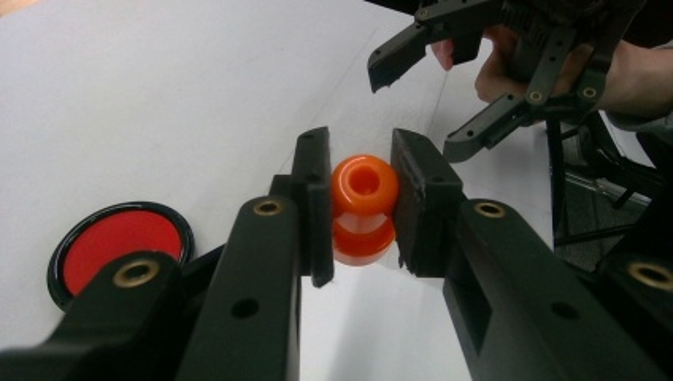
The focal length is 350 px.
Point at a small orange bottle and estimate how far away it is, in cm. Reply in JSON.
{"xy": [365, 186], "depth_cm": 10.3}
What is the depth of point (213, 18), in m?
0.357
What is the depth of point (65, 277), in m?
0.168
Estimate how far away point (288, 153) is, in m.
0.258
